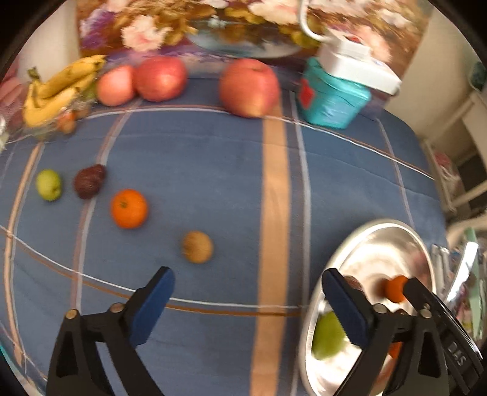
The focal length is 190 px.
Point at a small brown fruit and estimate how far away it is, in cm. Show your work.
Position in the image: (197, 244)
Opposite edges: (182, 247), (213, 247)
Size in the image = 213 - 182 = 31 px
Physical size ≈ 2.6 cm
Depth = focal length * physical size / size in the image = 190 * 2.6 / 31 = 15.9 cm
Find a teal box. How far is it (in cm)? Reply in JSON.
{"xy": [328, 100], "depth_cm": 18.9}
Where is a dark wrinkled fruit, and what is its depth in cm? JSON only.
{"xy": [88, 180], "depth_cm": 14.5}
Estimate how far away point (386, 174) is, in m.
0.230
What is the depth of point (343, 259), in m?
0.146
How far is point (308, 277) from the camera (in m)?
0.167
